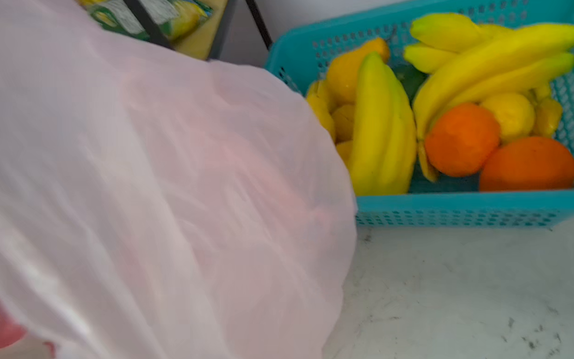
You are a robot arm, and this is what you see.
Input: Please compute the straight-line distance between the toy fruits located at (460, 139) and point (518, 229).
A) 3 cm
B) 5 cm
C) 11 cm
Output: C
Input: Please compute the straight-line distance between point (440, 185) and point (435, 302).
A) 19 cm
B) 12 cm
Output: B
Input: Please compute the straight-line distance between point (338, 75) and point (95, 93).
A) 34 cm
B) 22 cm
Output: A
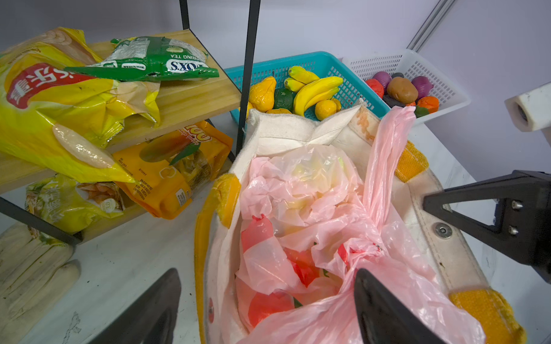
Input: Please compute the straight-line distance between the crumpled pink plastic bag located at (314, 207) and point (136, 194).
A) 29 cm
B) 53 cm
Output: A
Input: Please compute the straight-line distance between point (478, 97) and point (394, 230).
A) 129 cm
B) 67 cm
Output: B
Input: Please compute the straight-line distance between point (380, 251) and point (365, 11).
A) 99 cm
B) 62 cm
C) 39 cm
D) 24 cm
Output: B
